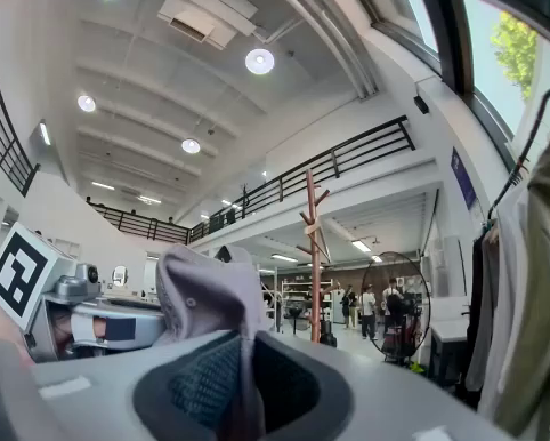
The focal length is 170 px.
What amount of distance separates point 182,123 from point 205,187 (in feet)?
8.109

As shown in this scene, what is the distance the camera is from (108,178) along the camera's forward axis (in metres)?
5.647

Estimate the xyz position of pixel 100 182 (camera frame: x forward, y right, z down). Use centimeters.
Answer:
(549.7, -767.9, -206.9)

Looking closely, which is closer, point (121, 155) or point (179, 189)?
point (121, 155)

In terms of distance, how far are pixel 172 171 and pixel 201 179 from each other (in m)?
1.253

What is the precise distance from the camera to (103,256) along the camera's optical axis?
3101 millimetres

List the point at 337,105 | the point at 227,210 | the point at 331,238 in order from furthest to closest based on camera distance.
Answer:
the point at 227,210 > the point at 331,238 > the point at 337,105

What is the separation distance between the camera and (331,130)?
3494 millimetres

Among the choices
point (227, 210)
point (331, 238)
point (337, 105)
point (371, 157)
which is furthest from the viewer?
point (227, 210)

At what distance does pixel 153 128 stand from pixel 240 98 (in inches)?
119.53

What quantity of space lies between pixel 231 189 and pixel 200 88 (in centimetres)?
332.7

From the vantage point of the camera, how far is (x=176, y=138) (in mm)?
5311

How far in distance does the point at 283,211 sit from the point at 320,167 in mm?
1127

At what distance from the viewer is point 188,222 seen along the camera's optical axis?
24.800ft

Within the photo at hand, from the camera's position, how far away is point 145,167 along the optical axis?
19.053ft

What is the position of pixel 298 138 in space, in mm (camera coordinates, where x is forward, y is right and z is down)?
(4150, 597, -1999)

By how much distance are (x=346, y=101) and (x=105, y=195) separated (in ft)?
32.388

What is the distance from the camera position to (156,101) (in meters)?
4.092

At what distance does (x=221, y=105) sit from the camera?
15.539 ft

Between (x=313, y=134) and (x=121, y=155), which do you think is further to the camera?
(x=121, y=155)

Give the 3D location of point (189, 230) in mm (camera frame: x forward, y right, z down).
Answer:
(6803, -3622, 352)

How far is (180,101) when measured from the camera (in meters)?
4.254

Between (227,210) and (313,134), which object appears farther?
(227,210)
